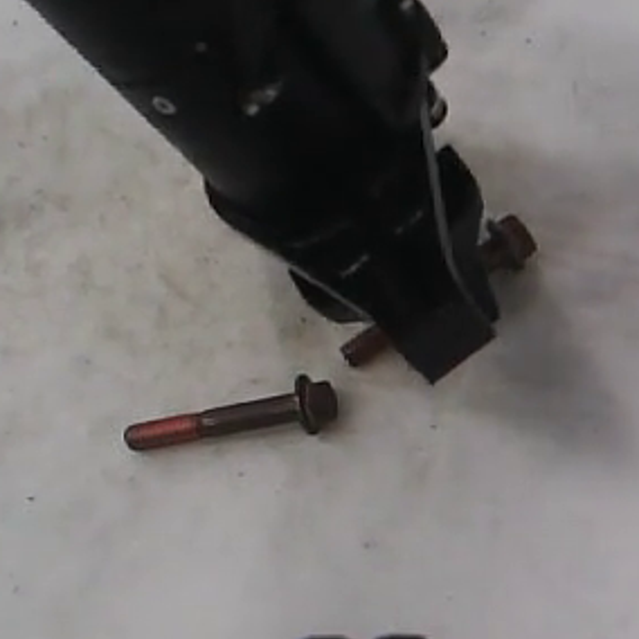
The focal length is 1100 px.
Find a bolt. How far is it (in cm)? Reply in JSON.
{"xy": [309, 406], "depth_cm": 35.7}
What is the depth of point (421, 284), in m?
0.262
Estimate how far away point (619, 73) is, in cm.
39.1
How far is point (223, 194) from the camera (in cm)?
28.3
